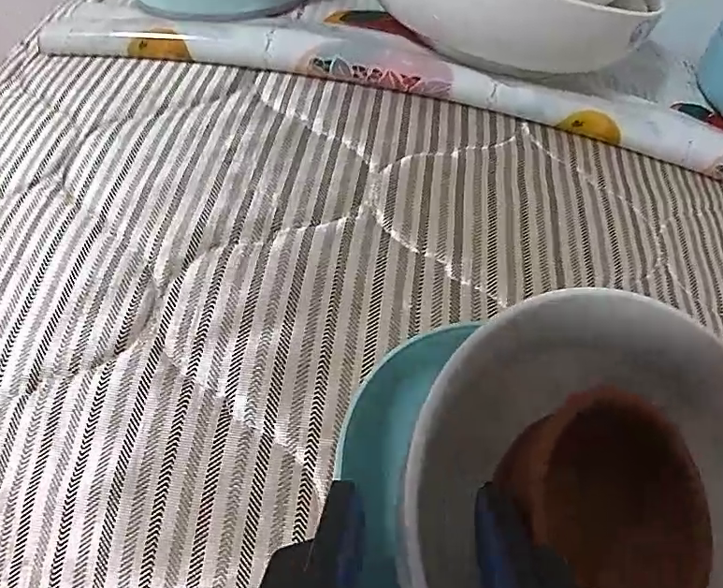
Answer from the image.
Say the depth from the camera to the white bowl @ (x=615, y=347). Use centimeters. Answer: 14.8 centimeters
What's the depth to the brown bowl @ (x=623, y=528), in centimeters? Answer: 12.7 centimeters
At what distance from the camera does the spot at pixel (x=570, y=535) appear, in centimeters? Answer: 12.3 centimeters
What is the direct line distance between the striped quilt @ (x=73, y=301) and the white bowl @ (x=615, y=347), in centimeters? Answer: 19.7 centimeters
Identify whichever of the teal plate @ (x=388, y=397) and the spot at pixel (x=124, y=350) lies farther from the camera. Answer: the spot at pixel (x=124, y=350)
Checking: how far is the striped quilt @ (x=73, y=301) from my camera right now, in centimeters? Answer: 21.0 centimeters
